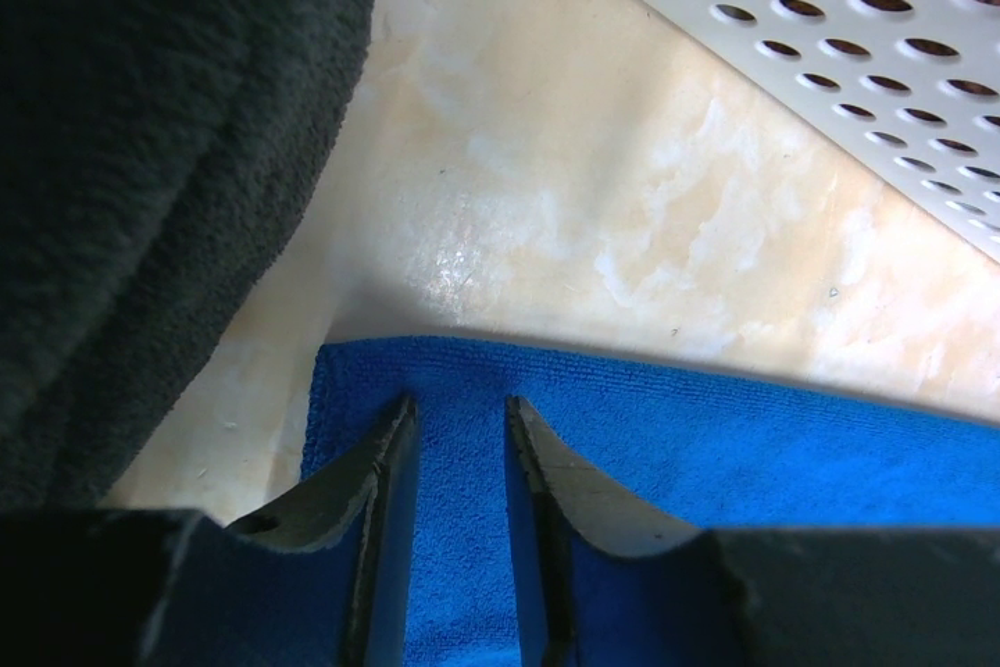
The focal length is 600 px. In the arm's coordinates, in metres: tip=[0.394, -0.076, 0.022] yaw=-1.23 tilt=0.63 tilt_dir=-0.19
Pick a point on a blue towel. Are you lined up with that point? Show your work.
Blue towel: pixel (742, 452)
Spot straight below the gripper: (455, 405)
Error right in the image ~ 0.103 m
Error up in the image ~ -0.035 m
Image right, in the arm's axes = (cos(yaw), sin(yaw)) = (cos(-1.23), sin(-1.23)) = (0.334, -0.942)
Image up, in the arm's axes = (-sin(yaw), cos(yaw)) = (0.942, 0.334)
Move = error right * image right + error up * image up = 0.103 * (0.334, -0.942) + (-0.035) * (0.942, 0.334) = (0.001, -0.109) m
Target = tip + move = (0.394, -0.076) + (0.001, -0.109) = (0.395, -0.185) m
Distance to move = sqrt(0.001**2 + (-0.109)**2) = 0.109 m
Lined up (within 0.02 m)? 0.109 >= 0.02, so no
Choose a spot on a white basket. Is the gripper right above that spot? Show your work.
White basket: pixel (906, 75)
Spot straight below the gripper: (455, 405)
Error right in the image ~ 0.072 m
Error up in the image ~ 0.076 m
Image right, in the arm's axes = (cos(yaw), sin(yaw)) = (cos(-1.23), sin(-1.23)) = (0.334, -0.942)
Image up, in the arm's axes = (-sin(yaw), cos(yaw)) = (0.942, 0.334)
Move = error right * image right + error up * image up = 0.072 * (0.334, -0.942) + 0.076 * (0.942, 0.334) = (0.096, -0.042) m
Target = tip + move = (0.394, -0.076) + (0.096, -0.042) = (0.490, -0.118) m
Distance to move = sqrt(0.096**2 + (-0.042)**2) = 0.105 m
Lined up (within 0.02 m)? 0.105 >= 0.02, so no
